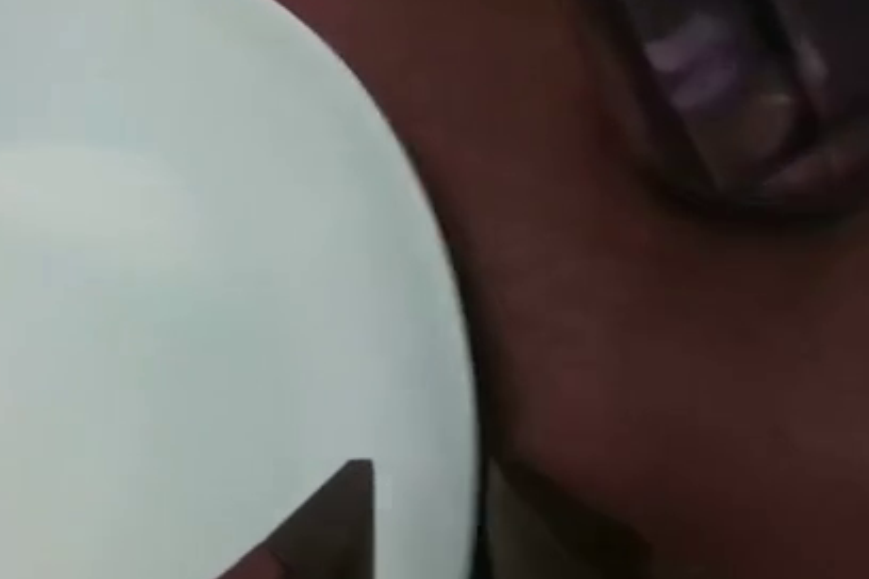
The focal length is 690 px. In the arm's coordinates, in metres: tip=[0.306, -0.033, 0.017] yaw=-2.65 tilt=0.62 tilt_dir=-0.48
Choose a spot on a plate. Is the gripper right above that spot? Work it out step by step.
Plate: at (67, 292)
Where the gripper would land: (438, 484)
Gap right in the picture ≈ -0.095 m
Gap up in the picture ≈ 0.044 m
Picture right, in the arm's axes = (cos(yaw), sin(yaw)) = (cos(-2.65), sin(-2.65)) = (-0.882, -0.472)
Picture up, in the arm's axes = (-sin(yaw), cos(yaw)) = (0.472, -0.882)
Move = gap right × picture right + gap up × picture up = -0.095 × (-0.882, -0.472) + 0.044 × (0.472, -0.882) = (0.105, 0.006) m
New position = tip + move = (0.306, -0.033) + (0.105, 0.006) = (0.411, -0.027) m
Length of the move = √(0.105² + 0.006²) = 0.105 m
Lined up (within 0.02 m)? 0.105 ≥ 0.02, so no
